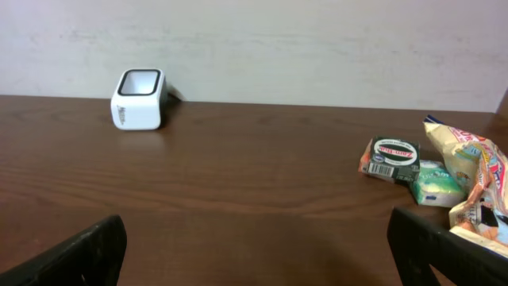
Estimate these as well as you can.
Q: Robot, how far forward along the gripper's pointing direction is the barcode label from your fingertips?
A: The barcode label is 9.9 inches ahead.
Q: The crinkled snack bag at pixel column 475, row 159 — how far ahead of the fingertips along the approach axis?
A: I'd say 7.8 inches.
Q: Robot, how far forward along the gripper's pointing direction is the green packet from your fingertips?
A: About 8.1 inches.
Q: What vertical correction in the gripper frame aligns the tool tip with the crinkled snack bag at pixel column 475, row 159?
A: Shift 2.9 inches down.
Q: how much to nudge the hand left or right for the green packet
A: I'd say 9.5 inches right.
